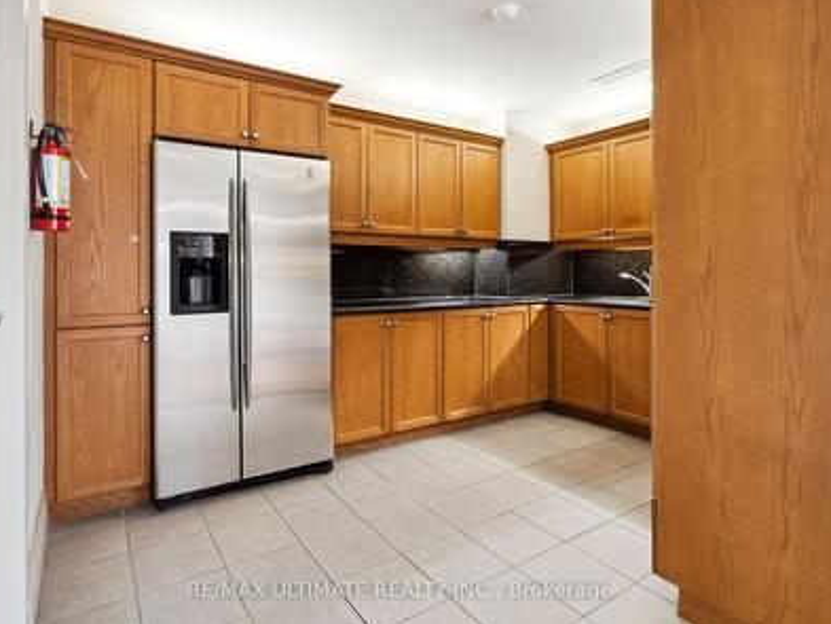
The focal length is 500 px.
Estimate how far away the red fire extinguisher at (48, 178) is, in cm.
173.9
